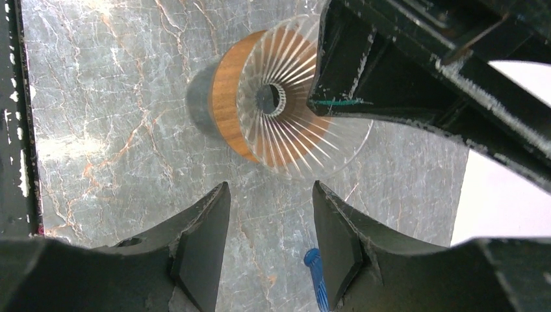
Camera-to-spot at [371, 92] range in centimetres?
12.5
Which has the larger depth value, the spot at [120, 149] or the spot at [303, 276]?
spot at [303, 276]
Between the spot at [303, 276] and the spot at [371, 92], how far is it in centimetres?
38.8
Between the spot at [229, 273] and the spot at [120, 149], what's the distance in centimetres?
21.7
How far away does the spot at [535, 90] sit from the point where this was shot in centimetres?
49.8
